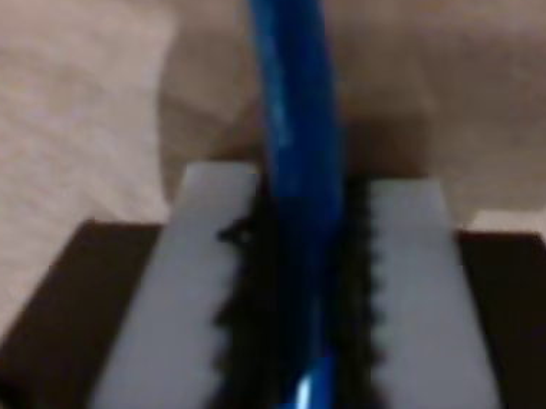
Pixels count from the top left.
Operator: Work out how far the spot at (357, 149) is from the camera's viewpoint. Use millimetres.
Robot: approximately 91 mm
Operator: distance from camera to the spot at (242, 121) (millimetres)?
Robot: approximately 90 mm
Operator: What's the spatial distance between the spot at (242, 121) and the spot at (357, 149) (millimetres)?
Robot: approximately 12 mm
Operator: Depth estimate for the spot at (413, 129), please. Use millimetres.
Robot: approximately 88 mm
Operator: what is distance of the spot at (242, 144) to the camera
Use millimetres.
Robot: approximately 92 mm
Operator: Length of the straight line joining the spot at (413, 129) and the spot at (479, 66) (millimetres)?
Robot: approximately 10 mm
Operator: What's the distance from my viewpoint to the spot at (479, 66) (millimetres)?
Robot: approximately 82 mm
